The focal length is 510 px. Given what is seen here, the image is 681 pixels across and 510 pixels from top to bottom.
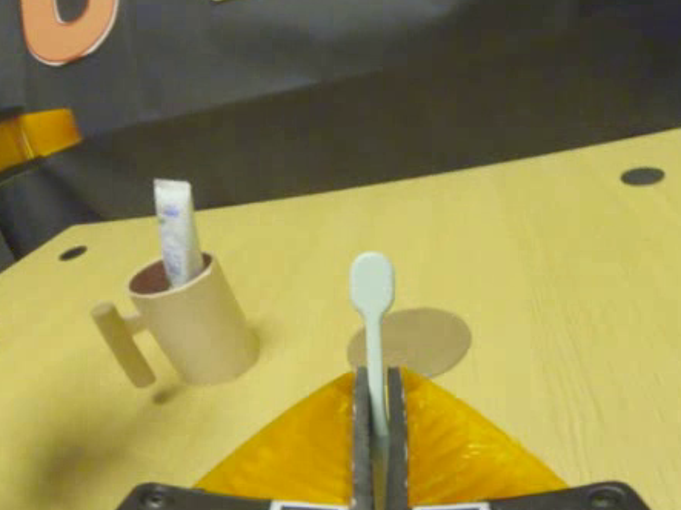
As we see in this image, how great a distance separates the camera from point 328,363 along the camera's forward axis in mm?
348

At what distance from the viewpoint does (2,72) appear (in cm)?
85.1

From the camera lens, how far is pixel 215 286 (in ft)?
1.128

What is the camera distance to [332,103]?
639 millimetres

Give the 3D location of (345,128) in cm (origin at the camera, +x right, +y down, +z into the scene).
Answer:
(0.5, -19.7, 65.5)

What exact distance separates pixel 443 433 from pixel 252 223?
57.8cm

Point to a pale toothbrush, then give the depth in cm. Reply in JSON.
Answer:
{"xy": [371, 297], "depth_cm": 15.1}

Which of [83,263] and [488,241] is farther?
[83,263]

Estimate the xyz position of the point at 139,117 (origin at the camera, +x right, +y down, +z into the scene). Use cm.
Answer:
(-34.4, -24.4, 74.8)

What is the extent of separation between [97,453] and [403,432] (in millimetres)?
285

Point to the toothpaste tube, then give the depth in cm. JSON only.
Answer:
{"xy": [176, 229], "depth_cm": 32.0}

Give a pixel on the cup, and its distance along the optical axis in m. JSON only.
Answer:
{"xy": [195, 324], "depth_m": 0.338}

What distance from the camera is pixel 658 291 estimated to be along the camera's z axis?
297 mm

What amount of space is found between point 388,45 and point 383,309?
532 millimetres

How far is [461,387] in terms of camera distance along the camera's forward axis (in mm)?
287

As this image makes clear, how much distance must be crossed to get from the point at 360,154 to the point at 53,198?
0.698 meters

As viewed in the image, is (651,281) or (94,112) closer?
(651,281)

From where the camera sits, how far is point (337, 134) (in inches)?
26.10

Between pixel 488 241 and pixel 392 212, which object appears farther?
pixel 392 212

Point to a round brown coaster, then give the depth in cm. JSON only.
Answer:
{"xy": [426, 343], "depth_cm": 33.8}

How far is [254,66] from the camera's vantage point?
0.643 metres
